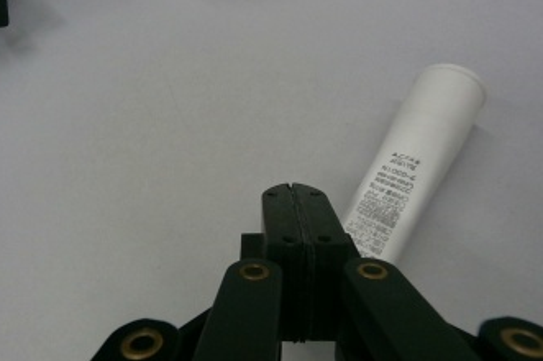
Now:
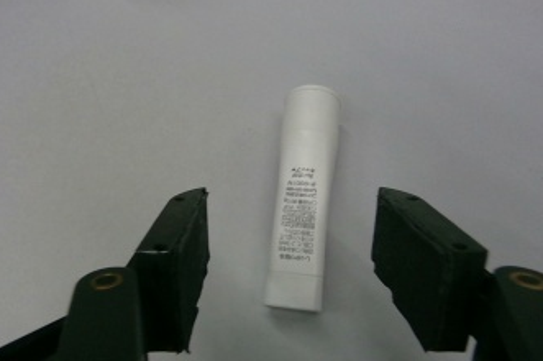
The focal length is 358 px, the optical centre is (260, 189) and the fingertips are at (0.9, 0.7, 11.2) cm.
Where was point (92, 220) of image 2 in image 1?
[169, 227]
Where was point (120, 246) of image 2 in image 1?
[199, 256]
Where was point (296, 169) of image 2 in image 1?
[397, 155]
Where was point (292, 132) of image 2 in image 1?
[408, 116]
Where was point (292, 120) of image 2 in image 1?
[412, 103]
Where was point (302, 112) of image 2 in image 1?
[427, 93]
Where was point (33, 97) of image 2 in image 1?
[111, 102]
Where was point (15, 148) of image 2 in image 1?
[91, 152]
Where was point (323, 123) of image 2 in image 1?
[451, 110]
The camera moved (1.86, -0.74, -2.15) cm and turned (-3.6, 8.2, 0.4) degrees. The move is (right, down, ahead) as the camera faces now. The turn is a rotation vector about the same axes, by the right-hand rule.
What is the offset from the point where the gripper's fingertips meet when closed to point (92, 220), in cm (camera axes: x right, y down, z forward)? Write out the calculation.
Match in image 1: (169, 227)
Lens distortion: small
With the camera's turn undone = (169, 227) rotated by (3.6, -8.2, -0.4) degrees = (113, 206)
Shift in x = 113 − 92 = 21 px
Pixels from centre = 113 − 260 = -147 px
Depth = (focal length × move right − pixels from centre × move ahead) ÷ shift = (358 × 1.86 − (-147) × (-2.15)) ÷ 21 = (665.88 − 316.05) ÷ 21 = 349.83 ÷ 21 = 16.7 cm
Right of the camera = (x − centre x) × depth ÷ focal length = (92 − 260) × 16.7 ÷ 358 = -7.8 cm
Down from the camera = (y − centre y) × depth ÷ focal length = (220 − 189) × 16.7 ÷ 358 = 1.4 cm
Offset = (right, down, depth) − fingertips = (-7.8, 1.4, 16.7) − (0.9, 0.7, 11.2) = (-8.7, 0.7, 5.5) cm
Is that point where the fingertips would close? no
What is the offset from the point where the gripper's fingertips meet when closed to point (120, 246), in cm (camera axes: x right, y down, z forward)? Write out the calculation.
Match in image 1: (199, 256)
Lens distortion: small
With the camera's turn undone = (199, 256) rotated by (3.6, -8.2, -0.4) degrees = (146, 235)
Shift in x = 146 − 120 = 26 px
Pixels from centre = 146 − 260 = -114 px
Depth = (focal length × move right − pixels from centre × move ahead) ÷ shift = (358 × 1.86 − (-114) × (-2.15)) ÷ 26 = (665.88 − 245.1) ÷ 26 = 420.78 ÷ 26 = 16.2 cm
Right of the camera = (x − centre x) × depth ÷ focal length = (120 − 260) × 16.2 ÷ 358 = -6.3 cm
Down from the camera = (y − centre y) × depth ÷ focal length = (246 − 189) × 16.2 ÷ 358 = 2.6 cm
Offset = (right, down, depth) − fingertips = (-6.3, 2.6, 16.2) − (0.9, 0.7, 11.2) = (-7.2, 1.9, 5.0) cm
Is that point where the fingertips would close? no
